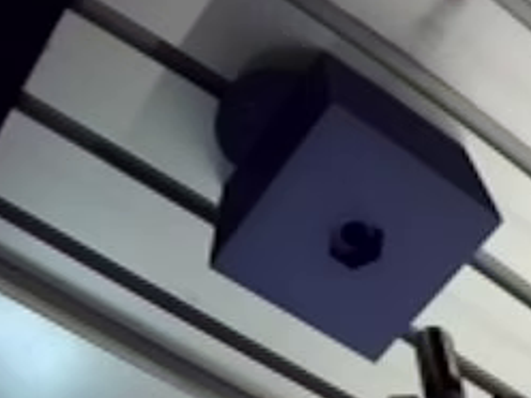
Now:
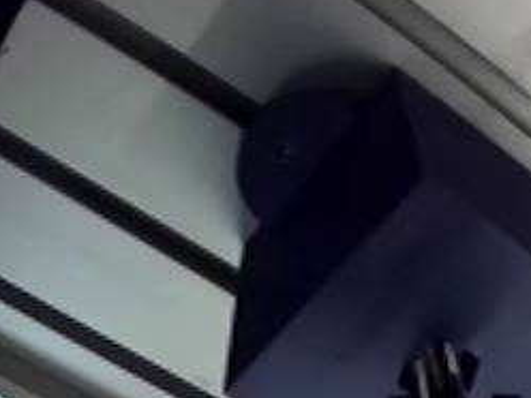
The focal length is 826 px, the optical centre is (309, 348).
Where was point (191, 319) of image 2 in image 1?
[183, 248]
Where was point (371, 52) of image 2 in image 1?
[307, 41]
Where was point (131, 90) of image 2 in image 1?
[140, 75]
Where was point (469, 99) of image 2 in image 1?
[379, 71]
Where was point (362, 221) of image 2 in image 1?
[295, 139]
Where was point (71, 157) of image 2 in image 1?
[97, 124]
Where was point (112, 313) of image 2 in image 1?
[125, 245]
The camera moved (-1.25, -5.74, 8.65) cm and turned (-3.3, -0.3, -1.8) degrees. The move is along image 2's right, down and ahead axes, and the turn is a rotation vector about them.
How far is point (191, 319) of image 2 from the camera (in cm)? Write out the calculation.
In image 1: (183, 248)
Lens distortion: small
Without the rotation = (183, 248) rotated by (3.3, 0.3, 1.8) degrees = (190, 196)
Parallax in y = 196 - 319 = -123 px
Pixels from centre = 196 - 348 = -152 px
Depth = (focal length * move down - pixels from centre * move ahead) / parallax = (826 * (-5.74) - (-152) * 8.65) / (-123) = (-4741.24 - (-1314.8)) / (-123) = -3426.44 / (-123) = 27.9 cm
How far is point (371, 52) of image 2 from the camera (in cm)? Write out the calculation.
In image 1: (307, 41)
Lens distortion: too large to triangulate
Depth by eye ≈ 21.7 cm
